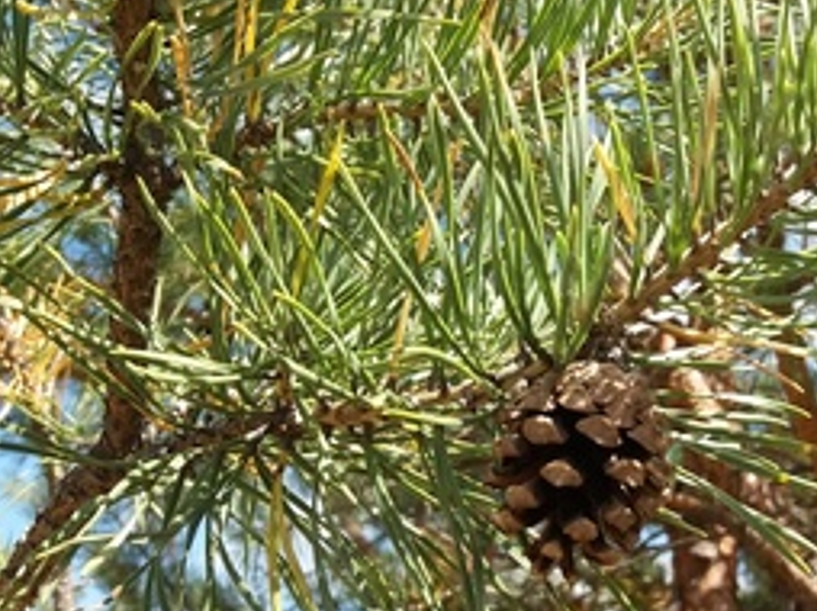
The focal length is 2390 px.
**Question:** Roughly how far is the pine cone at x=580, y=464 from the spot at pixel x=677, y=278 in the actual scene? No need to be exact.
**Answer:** 0.05m.

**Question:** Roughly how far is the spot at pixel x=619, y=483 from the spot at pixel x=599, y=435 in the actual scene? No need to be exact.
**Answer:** 0.02m.

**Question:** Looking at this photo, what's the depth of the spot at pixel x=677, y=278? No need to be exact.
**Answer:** 0.56m.

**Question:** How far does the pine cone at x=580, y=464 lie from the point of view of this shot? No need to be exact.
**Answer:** 0.57m.

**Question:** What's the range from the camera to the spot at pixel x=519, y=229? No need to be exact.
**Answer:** 0.55m.

